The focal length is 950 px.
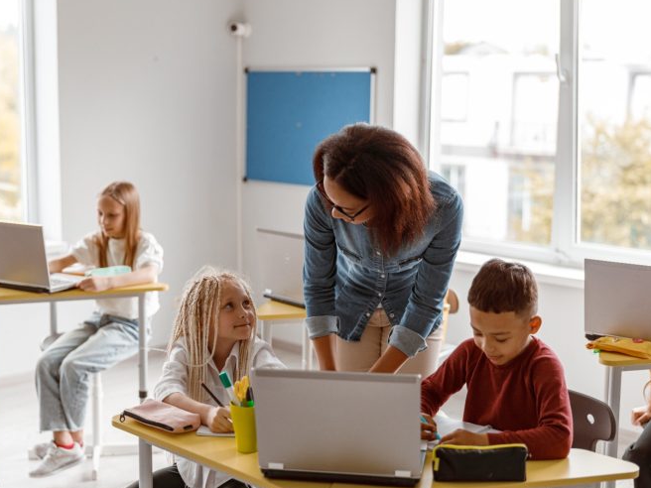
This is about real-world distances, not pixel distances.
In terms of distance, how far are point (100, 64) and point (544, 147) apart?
219 cm

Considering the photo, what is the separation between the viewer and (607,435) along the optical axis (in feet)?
7.35

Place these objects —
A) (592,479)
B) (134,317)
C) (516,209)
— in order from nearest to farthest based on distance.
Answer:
(592,479) → (134,317) → (516,209)

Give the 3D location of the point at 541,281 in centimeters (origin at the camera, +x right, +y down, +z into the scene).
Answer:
(93, 16, 412)

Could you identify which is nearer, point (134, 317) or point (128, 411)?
point (128, 411)

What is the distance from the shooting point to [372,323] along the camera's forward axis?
2.48m

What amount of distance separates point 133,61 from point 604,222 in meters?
2.45

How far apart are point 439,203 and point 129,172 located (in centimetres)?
294

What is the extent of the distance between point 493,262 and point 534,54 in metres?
2.38

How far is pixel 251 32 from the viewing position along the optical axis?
17.1ft

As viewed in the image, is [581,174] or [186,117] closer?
[581,174]

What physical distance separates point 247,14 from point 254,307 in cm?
306

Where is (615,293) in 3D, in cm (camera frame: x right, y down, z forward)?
(82, 14, 269)

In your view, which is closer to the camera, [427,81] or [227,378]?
[227,378]

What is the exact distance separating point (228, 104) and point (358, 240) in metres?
3.08

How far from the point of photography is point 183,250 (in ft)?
17.0

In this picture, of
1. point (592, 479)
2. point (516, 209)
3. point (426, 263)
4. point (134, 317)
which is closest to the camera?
point (592, 479)

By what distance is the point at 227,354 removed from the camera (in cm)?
246

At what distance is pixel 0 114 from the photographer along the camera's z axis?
4.62m

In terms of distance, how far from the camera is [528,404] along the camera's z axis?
7.03 ft

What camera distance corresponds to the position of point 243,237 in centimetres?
541

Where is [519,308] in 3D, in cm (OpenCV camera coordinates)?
(43, 14, 213)

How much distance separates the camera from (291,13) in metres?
4.99
